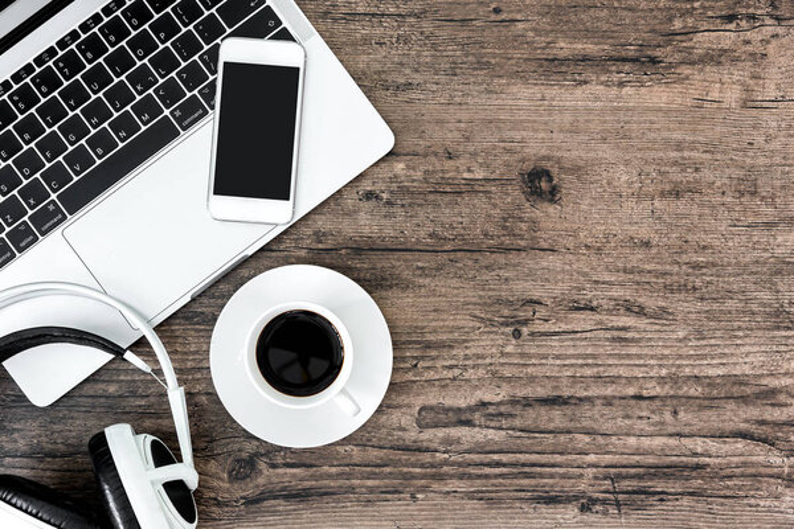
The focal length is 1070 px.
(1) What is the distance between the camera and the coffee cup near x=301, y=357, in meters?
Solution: Roughly 0.74 meters.
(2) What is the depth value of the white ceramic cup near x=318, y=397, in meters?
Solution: 0.72 meters.
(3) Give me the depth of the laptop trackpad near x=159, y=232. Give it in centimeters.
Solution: Approximately 73 centimeters.
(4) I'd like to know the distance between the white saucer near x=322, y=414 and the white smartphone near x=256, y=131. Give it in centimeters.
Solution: Close to 20 centimeters.
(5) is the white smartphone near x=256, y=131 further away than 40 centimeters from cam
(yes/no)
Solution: Yes
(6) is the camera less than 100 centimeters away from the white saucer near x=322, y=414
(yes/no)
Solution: Yes
